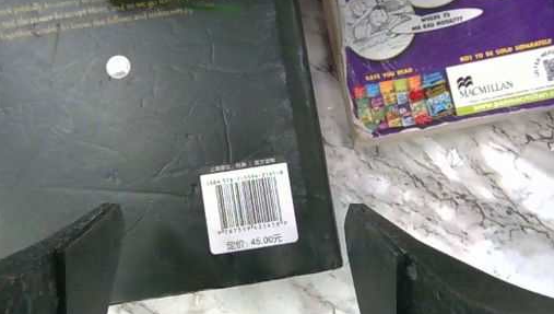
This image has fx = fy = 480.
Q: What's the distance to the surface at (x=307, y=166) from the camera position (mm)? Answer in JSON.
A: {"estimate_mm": 190}
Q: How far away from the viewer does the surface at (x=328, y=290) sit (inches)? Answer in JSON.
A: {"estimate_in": 11.5}
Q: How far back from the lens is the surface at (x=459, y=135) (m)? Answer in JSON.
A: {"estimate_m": 0.287}
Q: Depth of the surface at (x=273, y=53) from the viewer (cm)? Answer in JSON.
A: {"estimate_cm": 19.2}
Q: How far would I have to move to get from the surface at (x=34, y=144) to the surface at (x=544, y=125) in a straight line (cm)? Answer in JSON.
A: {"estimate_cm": 27.1}
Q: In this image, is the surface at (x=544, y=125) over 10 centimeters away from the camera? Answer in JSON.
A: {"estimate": true}
